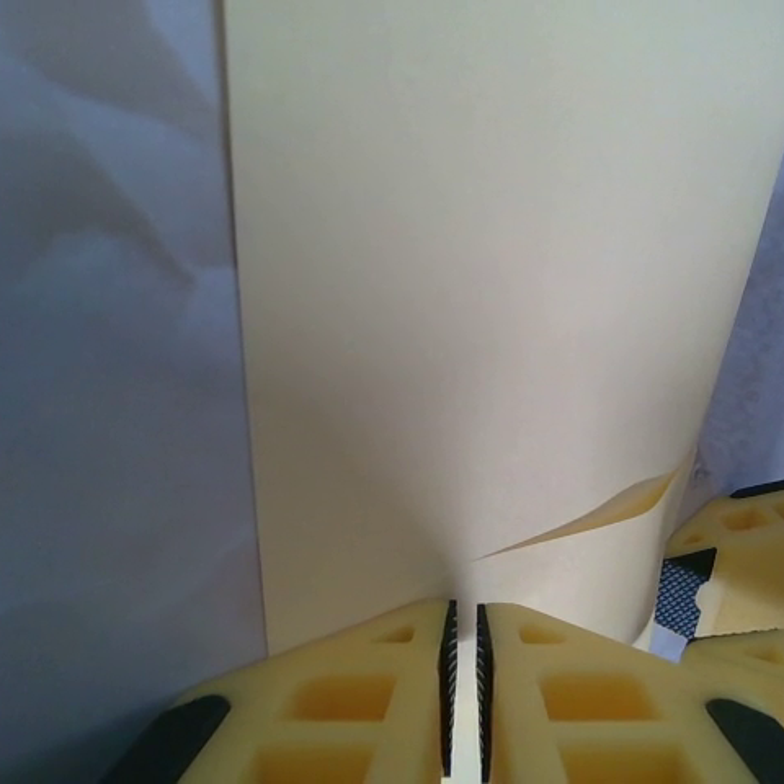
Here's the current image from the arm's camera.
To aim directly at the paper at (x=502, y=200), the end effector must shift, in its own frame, up.
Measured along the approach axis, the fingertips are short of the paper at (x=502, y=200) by 0.3 in.
